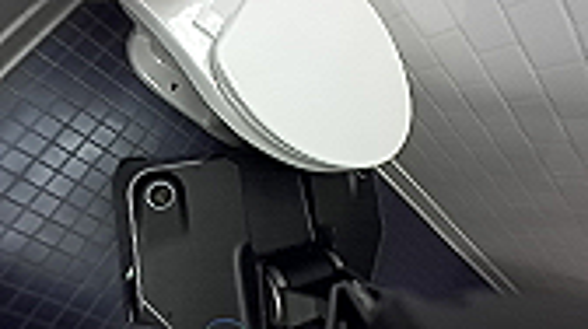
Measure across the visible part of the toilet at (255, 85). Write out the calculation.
Real size ≈ 65.7 cm
Opposite edges: (152, 85), (407, 85)
Size in pixels = 407 − 152 = 255 px
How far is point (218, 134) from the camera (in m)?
0.94
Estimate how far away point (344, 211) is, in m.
0.85
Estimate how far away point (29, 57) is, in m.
0.73
